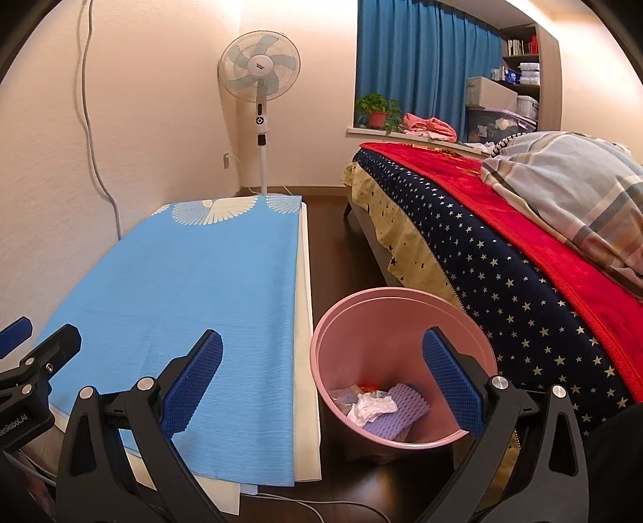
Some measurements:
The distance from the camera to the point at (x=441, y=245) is 40.2 cm.
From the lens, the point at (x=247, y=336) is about 28.4 cm away.
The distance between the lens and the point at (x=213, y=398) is 20.9 cm.
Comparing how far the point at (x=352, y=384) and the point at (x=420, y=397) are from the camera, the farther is the point at (x=352, y=384).
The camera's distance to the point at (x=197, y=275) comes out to 38.2 cm.
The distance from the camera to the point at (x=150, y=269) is 38.7 cm.
